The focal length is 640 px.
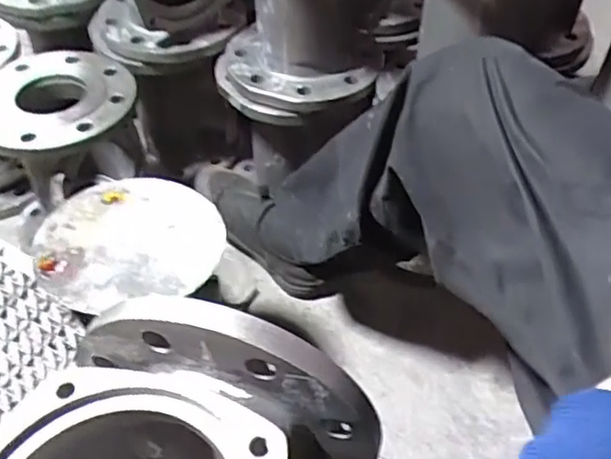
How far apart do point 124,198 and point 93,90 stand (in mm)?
233

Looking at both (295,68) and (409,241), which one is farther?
(295,68)

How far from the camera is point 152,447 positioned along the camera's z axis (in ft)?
1.350

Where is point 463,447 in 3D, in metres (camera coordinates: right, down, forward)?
(0.177, 0.244, 0.718)

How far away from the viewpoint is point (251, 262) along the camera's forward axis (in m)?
0.892

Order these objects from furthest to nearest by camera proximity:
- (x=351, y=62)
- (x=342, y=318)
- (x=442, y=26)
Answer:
(x=342, y=318) → (x=351, y=62) → (x=442, y=26)

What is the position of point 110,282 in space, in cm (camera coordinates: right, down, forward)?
(-16.6, 4.5, 54.8)

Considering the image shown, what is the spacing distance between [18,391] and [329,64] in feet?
1.588

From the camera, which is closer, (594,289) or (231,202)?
(594,289)

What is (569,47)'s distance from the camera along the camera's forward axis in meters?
0.839

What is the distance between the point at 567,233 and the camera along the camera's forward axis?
15.98 inches

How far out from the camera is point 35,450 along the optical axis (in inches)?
12.88

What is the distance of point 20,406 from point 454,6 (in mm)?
551

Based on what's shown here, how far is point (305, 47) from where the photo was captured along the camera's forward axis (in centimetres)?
74.3

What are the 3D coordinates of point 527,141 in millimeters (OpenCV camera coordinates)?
(150, -60, 435)

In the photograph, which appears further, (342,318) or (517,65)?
(342,318)

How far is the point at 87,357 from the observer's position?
399 millimetres

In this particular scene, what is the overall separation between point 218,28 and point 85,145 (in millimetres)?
234

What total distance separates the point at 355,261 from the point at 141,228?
221 millimetres

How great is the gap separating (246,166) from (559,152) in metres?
0.639

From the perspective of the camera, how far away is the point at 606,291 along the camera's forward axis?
39.6cm

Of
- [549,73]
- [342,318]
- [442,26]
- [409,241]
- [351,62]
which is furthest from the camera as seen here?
[342,318]

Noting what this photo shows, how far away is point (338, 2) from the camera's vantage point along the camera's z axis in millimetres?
749
